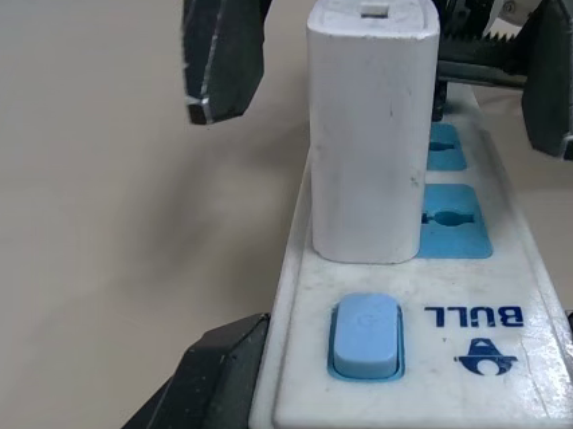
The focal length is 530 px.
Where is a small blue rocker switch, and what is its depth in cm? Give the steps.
Position in the image: (364, 337)
Endpoints: (329, 337), (403, 337)
Size in the image = 403 - 329 = 74 px
Physical size ~ 1.3 cm
Distance from the camera = focal length * physical size / size in the image = 530 * 1.3 / 74 = 9.3 cm
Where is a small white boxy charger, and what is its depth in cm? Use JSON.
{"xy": [368, 130], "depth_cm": 9.2}
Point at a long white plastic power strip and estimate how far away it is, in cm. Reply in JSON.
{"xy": [419, 372], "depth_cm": 8.9}
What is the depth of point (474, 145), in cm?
15.6
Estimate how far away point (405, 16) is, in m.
0.09
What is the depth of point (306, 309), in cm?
10.1
